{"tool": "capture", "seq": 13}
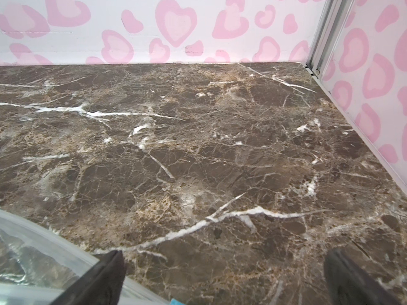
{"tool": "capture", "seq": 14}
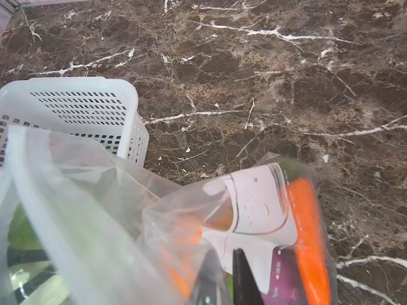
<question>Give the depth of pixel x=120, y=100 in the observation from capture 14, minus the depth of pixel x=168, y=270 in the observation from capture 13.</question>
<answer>6 inches.</answer>
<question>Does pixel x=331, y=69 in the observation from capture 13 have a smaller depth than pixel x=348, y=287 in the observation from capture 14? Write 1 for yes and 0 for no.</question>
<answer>0</answer>
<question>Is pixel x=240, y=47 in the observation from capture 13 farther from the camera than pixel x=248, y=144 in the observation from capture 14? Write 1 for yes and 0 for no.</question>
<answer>1</answer>
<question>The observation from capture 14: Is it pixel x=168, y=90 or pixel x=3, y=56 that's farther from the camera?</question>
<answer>Pixel x=3, y=56.</answer>
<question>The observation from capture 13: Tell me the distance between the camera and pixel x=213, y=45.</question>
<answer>About 16 inches.</answer>
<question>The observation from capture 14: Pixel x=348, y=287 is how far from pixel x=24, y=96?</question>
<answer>About 22 inches.</answer>
